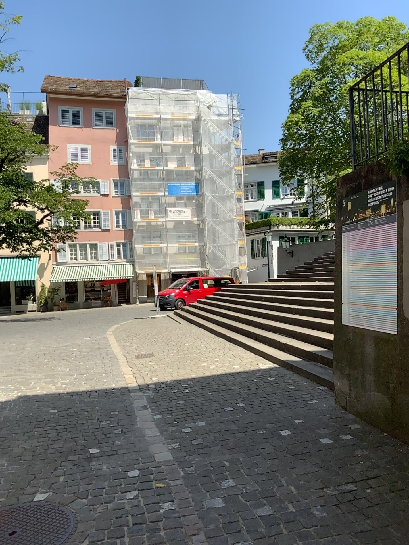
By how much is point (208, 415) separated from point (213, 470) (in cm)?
129

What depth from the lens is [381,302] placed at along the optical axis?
3977 millimetres

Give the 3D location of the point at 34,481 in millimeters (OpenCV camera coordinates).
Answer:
(-1244, 1528, 3303)

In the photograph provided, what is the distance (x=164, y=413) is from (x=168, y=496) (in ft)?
5.92

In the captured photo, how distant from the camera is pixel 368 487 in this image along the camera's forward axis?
293 cm

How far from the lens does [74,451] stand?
385 centimetres

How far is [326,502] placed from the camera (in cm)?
279

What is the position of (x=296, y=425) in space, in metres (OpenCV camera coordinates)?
(0.83, 1.42, 4.15)

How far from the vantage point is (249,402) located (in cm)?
497

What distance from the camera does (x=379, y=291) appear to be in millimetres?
4004

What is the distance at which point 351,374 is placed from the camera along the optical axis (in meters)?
4.47

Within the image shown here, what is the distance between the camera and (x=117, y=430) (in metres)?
4.33

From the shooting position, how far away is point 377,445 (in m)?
3.58

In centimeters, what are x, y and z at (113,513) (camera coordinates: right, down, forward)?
(-57, 149, 280)
